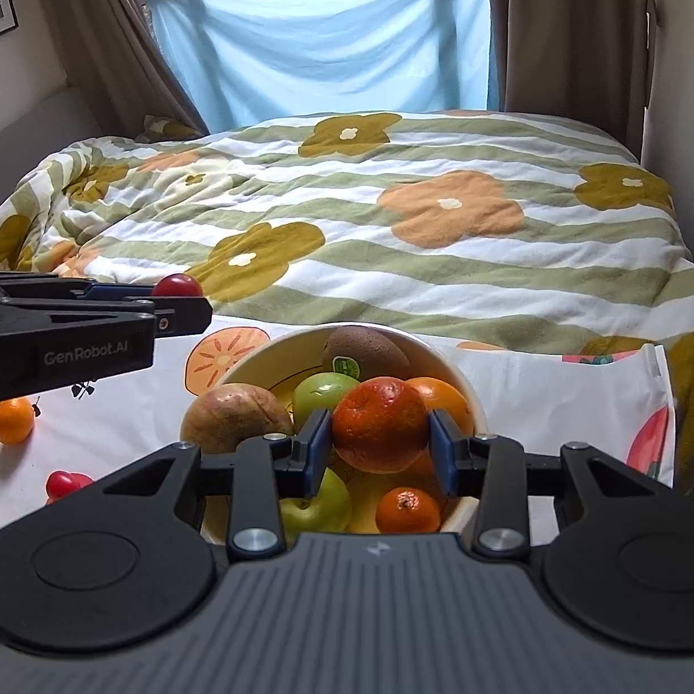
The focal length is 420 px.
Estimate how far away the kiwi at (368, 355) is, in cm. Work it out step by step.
Actual size ≈ 6.1 cm
Opposite edges: (327, 341), (409, 369)
Size in the image = √((409 − 327)² + (369 − 341)²) = 87 px
Distance = focal length × actual size / size in the image = 420 × 6.1 / 87 = 29.4 cm
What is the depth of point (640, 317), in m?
0.534
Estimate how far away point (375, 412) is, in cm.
13.2
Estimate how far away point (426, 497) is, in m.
0.220
